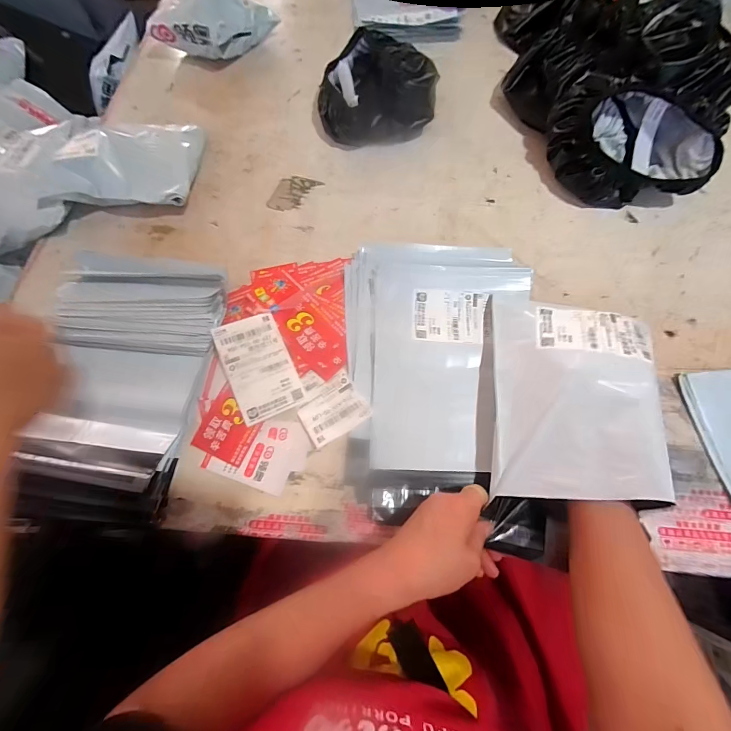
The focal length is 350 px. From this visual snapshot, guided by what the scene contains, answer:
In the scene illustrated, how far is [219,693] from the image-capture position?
9.82 inches

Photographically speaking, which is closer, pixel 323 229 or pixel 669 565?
pixel 669 565

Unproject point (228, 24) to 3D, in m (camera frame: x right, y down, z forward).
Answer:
(-0.233, -0.578, 0.600)

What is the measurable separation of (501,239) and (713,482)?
38.0cm

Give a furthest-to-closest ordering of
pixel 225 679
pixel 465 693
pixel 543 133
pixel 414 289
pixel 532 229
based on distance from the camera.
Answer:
pixel 543 133 > pixel 532 229 > pixel 414 289 > pixel 465 693 > pixel 225 679

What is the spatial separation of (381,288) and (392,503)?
265 millimetres

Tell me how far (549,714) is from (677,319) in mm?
497

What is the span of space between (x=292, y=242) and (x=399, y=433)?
0.313m

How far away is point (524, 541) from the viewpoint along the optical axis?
34.9 cm

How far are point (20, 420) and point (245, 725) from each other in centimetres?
27.6

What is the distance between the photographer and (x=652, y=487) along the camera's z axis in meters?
0.280

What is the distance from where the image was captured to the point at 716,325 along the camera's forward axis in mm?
448

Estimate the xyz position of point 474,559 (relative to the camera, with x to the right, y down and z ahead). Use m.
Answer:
(0.094, 0.166, 0.303)

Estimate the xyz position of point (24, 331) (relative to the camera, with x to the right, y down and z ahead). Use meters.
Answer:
(-0.261, -0.026, 0.271)

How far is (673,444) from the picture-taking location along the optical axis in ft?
1.308

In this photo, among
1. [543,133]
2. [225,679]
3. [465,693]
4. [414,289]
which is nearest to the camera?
[225,679]

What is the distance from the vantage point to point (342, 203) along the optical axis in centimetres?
54.2

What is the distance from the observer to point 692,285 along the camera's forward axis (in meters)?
0.473

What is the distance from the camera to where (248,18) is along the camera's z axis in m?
0.625

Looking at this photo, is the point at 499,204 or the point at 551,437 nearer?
the point at 551,437

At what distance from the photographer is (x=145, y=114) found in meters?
0.622

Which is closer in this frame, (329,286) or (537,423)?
(537,423)

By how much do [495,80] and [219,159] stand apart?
505mm
